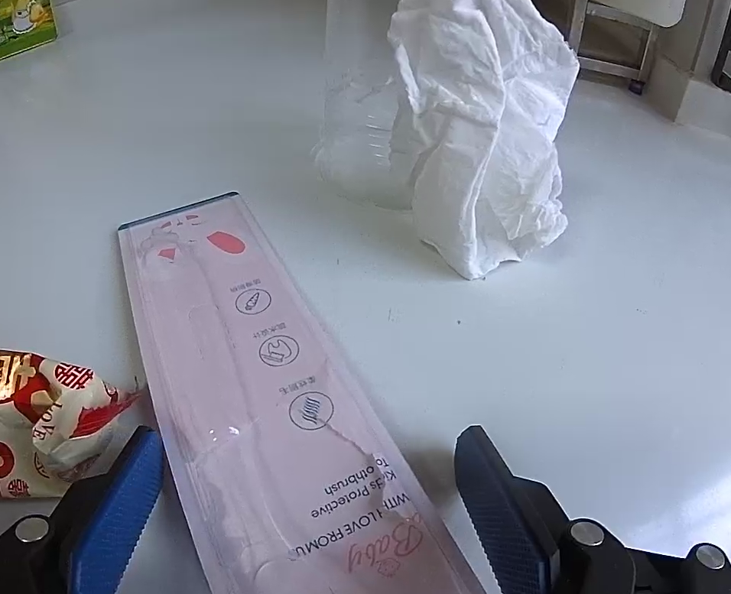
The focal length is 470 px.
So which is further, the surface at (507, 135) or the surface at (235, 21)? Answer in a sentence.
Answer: Between the surface at (507, 135) and the surface at (235, 21), the greater distance from the camera belongs to the surface at (235, 21).
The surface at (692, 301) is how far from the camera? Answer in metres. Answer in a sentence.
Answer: From where the picture was taken, the surface at (692, 301) is about 0.169 m away.
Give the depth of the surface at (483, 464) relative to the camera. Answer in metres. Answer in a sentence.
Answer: From the viewpoint of this photo, the surface at (483, 464) is 0.100 m away.
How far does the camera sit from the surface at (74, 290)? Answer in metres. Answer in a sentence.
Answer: Relative to the camera, the surface at (74, 290) sits at a depth of 0.156 m.
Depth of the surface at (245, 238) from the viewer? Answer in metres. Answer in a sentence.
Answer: The surface at (245, 238) is at a depth of 0.175 m.
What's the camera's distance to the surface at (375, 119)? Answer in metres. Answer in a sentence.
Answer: The camera is separated from the surface at (375, 119) by 0.163 m.
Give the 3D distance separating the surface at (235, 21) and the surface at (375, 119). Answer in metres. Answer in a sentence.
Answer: The actual distance between the surface at (235, 21) and the surface at (375, 119) is close to 0.311 m.
